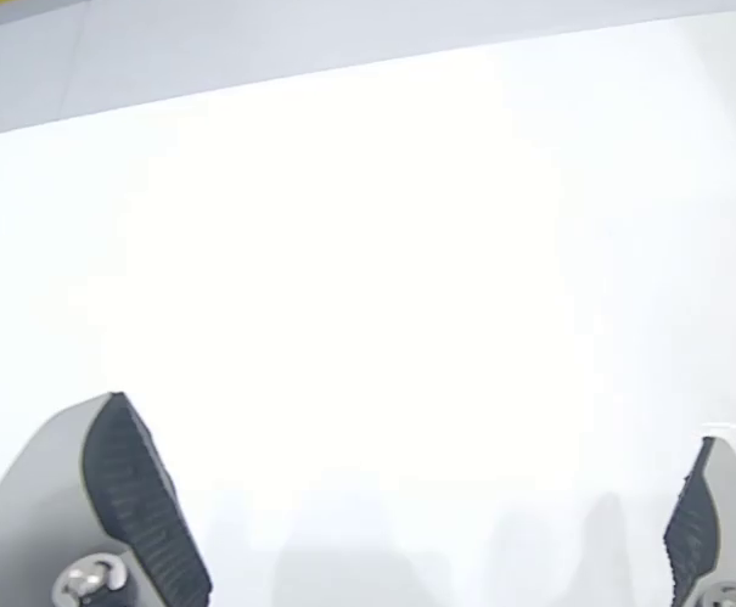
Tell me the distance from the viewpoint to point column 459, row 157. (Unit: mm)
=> It's 252 millimeters away.
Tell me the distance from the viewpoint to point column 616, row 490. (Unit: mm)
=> It's 159 millimeters away.
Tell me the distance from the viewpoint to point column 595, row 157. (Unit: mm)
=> It's 238 millimeters away.
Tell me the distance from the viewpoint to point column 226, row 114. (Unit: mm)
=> It's 297 millimeters away.
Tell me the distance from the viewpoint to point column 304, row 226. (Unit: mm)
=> It's 245 millimeters away.
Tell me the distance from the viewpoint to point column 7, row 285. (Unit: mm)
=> It's 259 millimeters away.
